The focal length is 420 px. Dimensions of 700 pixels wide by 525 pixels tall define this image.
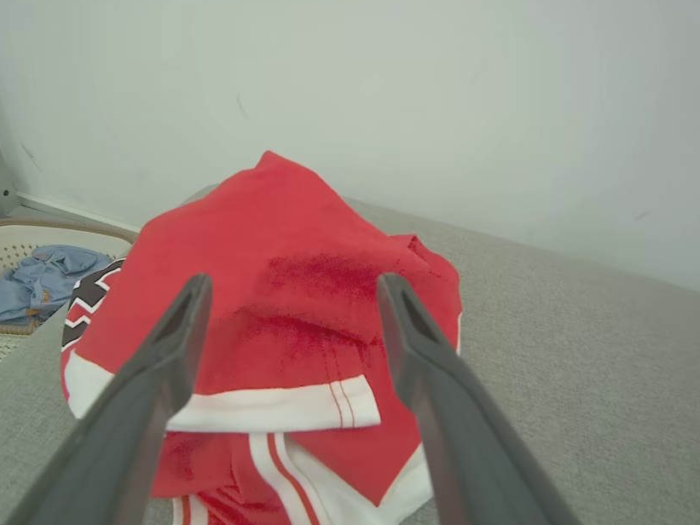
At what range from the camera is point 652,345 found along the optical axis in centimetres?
34.7

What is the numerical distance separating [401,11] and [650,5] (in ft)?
0.821

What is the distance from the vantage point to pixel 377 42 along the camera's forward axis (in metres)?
0.503

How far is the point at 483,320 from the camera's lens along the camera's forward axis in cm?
33.2

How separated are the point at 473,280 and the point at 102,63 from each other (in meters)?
0.612

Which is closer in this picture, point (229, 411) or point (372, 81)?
point (229, 411)

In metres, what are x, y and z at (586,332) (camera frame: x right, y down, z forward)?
(0.177, 0.053, 0.343)

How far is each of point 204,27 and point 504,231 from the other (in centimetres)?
50.2

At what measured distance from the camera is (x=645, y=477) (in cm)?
25.6

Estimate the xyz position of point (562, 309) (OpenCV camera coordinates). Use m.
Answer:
(0.169, 0.038, 0.363)

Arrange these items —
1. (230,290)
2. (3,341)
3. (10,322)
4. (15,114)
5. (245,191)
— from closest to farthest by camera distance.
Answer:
(230,290), (245,191), (3,341), (10,322), (15,114)

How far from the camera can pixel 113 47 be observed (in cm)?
55.7

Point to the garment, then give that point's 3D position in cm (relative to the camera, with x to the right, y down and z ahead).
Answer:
(274, 290), at (-3.4, 1.2, 18.5)

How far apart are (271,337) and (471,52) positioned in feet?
1.461

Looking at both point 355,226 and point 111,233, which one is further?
point 111,233

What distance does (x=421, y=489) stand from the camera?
208mm

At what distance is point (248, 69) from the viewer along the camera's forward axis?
54.6 centimetres

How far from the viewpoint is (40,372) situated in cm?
23.6
